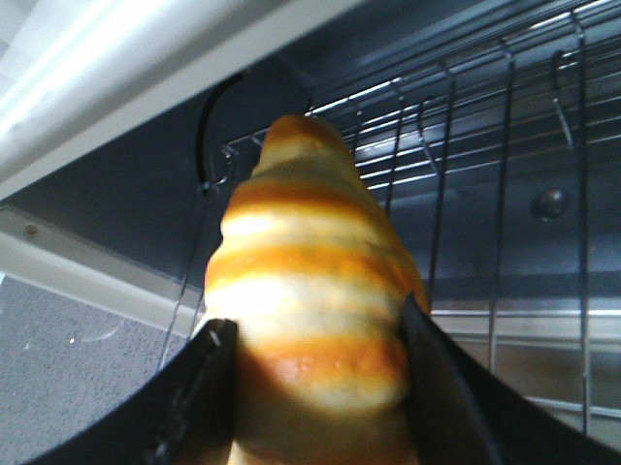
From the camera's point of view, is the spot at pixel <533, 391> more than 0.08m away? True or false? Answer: true
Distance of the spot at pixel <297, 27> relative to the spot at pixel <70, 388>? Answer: 0.496m
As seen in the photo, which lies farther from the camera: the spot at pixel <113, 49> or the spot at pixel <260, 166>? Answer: the spot at pixel <260, 166>
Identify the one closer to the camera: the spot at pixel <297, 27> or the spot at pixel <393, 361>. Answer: the spot at pixel <297, 27>
